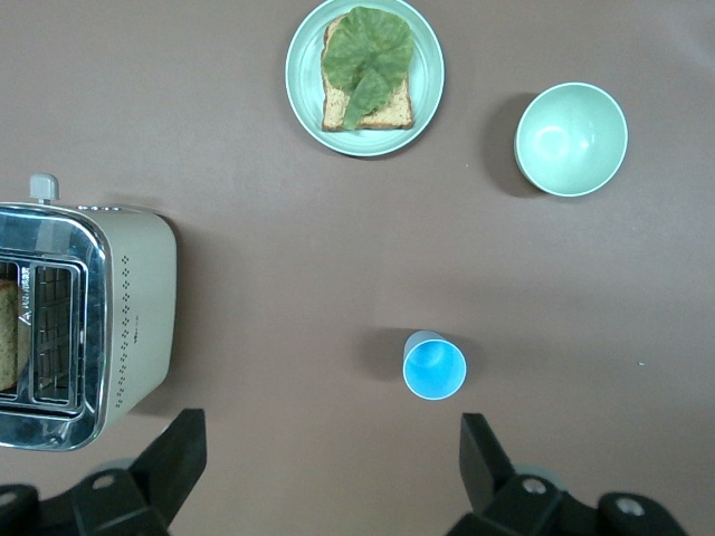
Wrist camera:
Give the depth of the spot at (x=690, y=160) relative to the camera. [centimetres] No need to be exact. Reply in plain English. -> From where the picture was taken, the spot at (x=690, y=160) is about 58 cm away.
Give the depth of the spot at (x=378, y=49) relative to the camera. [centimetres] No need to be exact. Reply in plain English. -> From where the picture was taken, the spot at (x=378, y=49) is about 53 cm away.
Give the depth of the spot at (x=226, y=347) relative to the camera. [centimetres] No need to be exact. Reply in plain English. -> From where the picture was taken, the spot at (x=226, y=347) is about 61 cm away.
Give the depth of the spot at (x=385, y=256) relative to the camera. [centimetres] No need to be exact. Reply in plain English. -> From where the picture was taken, the spot at (x=385, y=256) is about 59 cm away.
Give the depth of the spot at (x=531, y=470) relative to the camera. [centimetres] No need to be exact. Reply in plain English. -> From where the picture was taken, the spot at (x=531, y=470) is about 63 cm away.
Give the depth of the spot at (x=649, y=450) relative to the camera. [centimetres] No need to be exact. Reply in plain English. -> From where the picture was taken, the spot at (x=649, y=450) is about 63 cm away.
